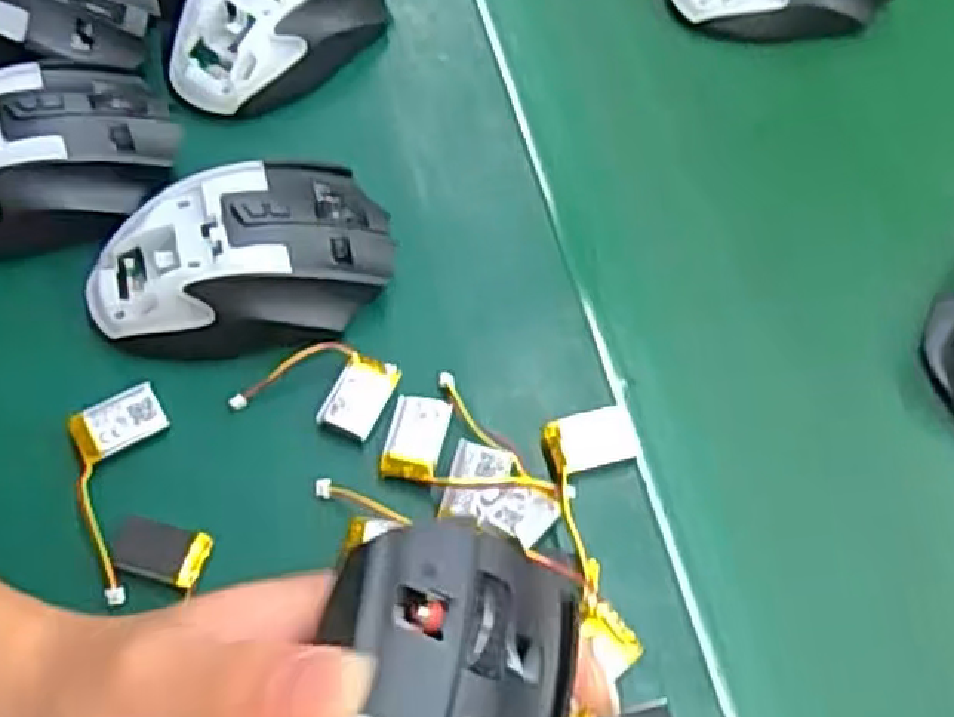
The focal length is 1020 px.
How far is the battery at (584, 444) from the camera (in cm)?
38.2
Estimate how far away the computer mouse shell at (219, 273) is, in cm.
39.8
